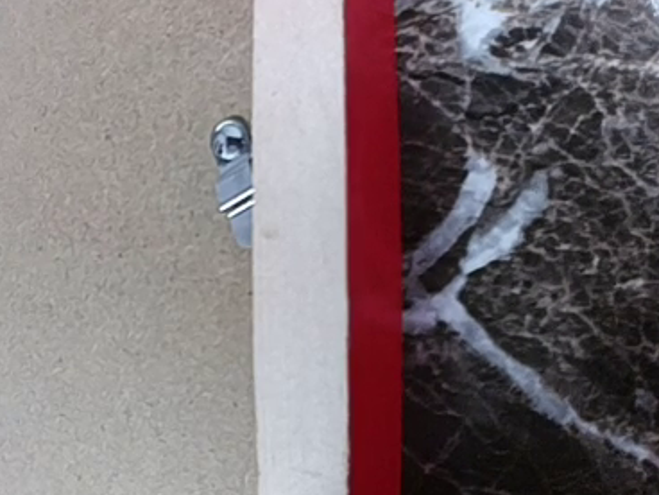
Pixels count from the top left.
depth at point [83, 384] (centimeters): 12.5
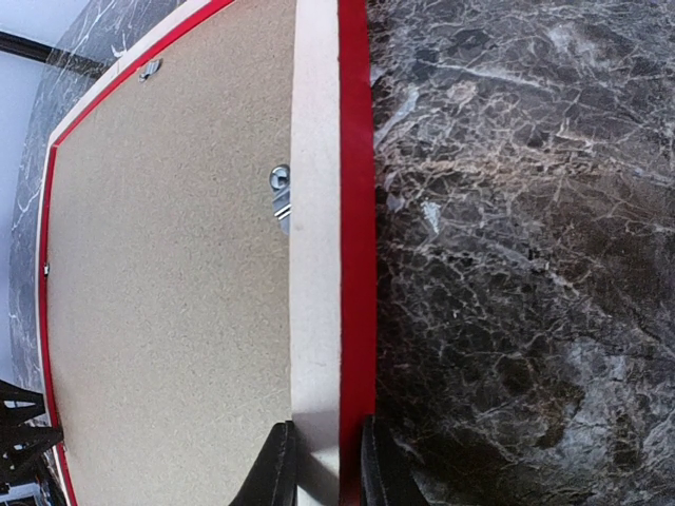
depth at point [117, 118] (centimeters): 18.5
